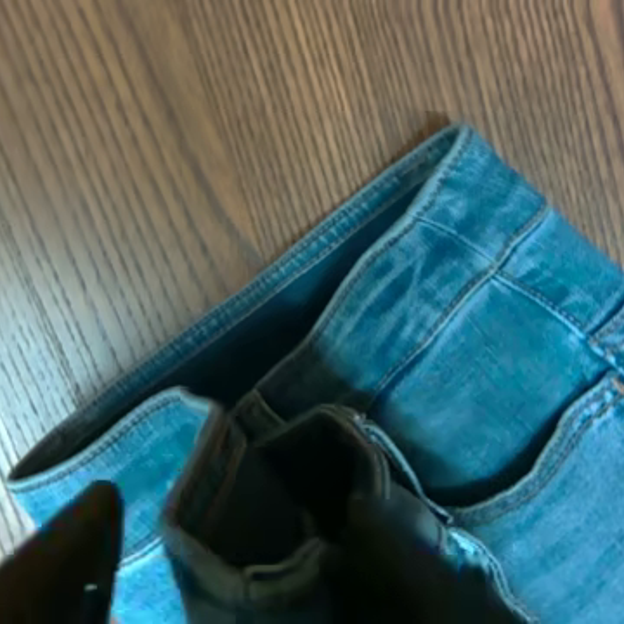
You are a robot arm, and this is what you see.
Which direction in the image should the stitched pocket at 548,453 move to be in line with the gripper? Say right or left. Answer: left
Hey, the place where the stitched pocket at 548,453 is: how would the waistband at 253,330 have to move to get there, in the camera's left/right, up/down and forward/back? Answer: right 109 mm / down 46 mm / back 2 mm
